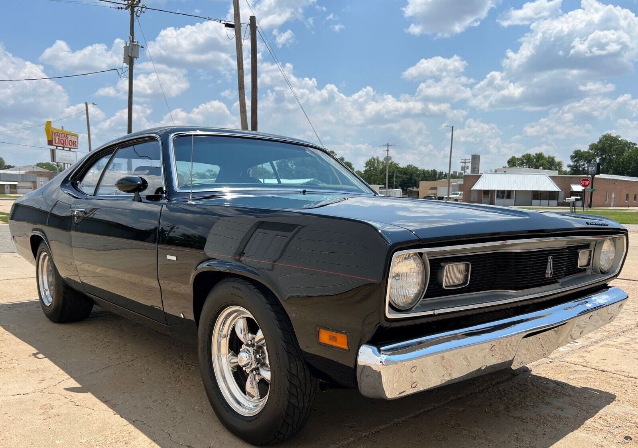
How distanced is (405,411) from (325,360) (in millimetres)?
980

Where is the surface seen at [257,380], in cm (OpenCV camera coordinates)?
(-29, 75, 240)

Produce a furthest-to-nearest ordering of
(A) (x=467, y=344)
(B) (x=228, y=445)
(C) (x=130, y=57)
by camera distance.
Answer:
(C) (x=130, y=57) > (B) (x=228, y=445) > (A) (x=467, y=344)

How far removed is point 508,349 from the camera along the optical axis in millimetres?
2107

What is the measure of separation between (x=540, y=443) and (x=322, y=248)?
1.45 meters

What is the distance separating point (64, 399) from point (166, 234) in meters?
1.13

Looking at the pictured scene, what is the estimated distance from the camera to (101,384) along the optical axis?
3102mm

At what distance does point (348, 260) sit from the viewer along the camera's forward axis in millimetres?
1898

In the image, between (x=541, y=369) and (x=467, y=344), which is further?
(x=541, y=369)

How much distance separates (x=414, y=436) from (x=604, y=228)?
156 cm

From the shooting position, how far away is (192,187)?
9.87ft

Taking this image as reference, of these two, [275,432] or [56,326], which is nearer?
[275,432]

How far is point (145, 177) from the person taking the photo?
3312 millimetres

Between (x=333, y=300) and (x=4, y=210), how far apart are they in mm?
26927

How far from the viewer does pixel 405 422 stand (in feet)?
8.50

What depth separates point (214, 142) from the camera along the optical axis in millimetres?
3338

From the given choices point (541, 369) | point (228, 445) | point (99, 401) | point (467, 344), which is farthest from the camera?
point (541, 369)

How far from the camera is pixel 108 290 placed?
3.47m

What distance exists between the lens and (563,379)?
3256 millimetres

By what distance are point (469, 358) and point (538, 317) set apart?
0.50m

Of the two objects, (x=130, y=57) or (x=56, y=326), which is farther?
(x=130, y=57)

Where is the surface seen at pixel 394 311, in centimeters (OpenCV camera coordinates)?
(28, 33, 188)

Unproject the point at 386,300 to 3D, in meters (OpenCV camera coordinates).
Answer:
(0.25, 0.28, 1.81)
